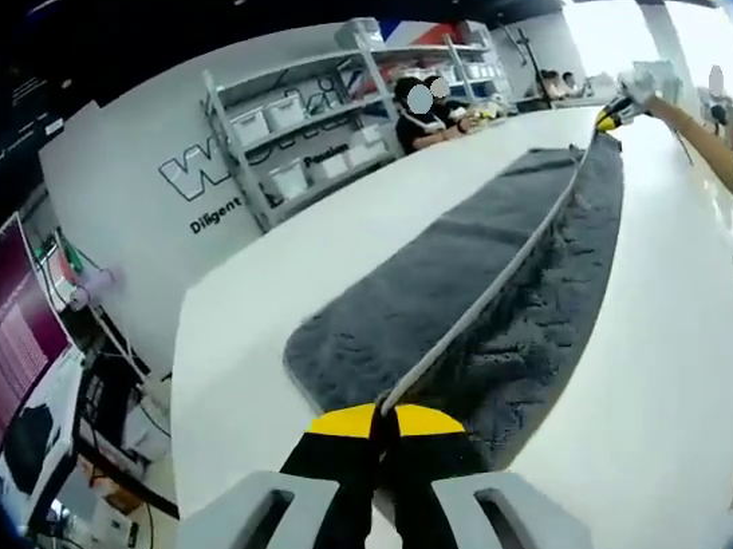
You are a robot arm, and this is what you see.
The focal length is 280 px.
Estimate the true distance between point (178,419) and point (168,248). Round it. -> 2.3 meters
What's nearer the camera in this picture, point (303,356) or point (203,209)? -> point (303,356)
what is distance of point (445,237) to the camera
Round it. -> 0.4 meters
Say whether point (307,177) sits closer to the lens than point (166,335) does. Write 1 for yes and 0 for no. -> 0
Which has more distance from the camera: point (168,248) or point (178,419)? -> point (168,248)
